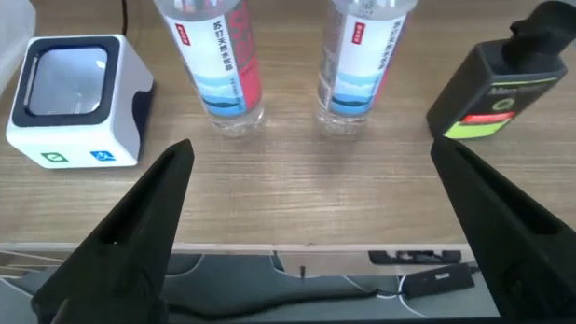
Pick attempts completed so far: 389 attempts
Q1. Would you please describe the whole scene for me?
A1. A wooden-looking tabletop holds clear bottles with red, white and blue labels, a white device with a dark-framed square window on the left, and a black container with a green and red label on the right. Dark gripper fingers reach in from both sides. Below the table edge, some cables and dark objects can be seen.

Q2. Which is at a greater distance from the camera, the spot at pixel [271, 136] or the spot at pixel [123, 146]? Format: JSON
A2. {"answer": "spot at pixel [271, 136]"}

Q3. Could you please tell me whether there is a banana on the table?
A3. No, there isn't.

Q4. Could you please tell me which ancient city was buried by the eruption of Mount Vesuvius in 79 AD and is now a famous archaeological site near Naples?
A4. The famous city buried by that eruption was Pompeii.

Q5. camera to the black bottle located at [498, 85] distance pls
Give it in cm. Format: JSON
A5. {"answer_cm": 24.7}

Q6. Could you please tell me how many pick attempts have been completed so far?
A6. So far, 389 pick attempts have been completed.

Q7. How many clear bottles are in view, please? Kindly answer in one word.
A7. Two

